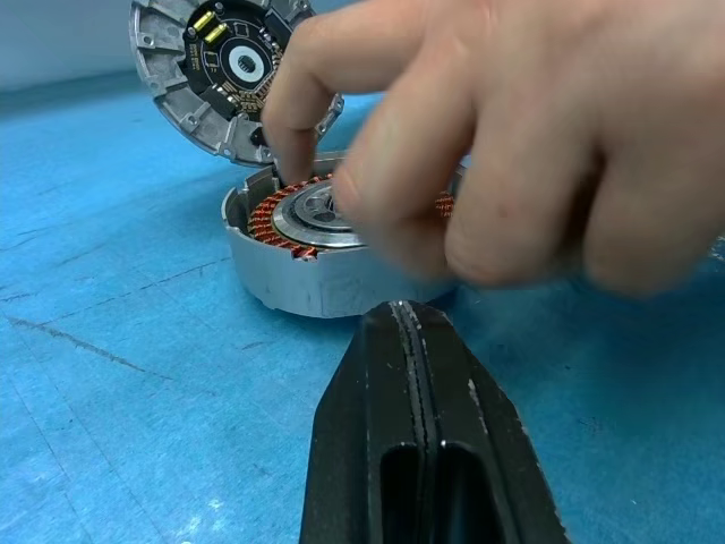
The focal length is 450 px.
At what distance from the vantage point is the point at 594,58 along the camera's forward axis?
67mm

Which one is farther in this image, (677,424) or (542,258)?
(677,424)

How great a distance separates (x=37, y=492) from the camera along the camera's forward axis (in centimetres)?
10.8

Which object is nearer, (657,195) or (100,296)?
(657,195)

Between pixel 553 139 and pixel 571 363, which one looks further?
pixel 571 363

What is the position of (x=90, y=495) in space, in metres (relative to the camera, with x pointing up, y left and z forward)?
(-0.054, 0.067, 0.107)

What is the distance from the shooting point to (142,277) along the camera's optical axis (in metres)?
0.18

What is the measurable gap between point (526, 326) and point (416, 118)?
89 millimetres

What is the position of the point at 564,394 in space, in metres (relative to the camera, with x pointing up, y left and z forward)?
(-0.034, -0.057, 0.126)

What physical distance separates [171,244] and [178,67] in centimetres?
7.8

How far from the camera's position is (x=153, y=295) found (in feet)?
0.56

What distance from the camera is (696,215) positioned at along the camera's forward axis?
7.0cm

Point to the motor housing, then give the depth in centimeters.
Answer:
(297,264), 13.8 centimeters

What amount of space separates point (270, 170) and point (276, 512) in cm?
12.9

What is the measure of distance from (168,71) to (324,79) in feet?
0.23

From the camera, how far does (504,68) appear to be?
0.252 feet

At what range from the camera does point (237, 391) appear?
13.3 cm

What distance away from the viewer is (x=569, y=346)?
14.0 cm
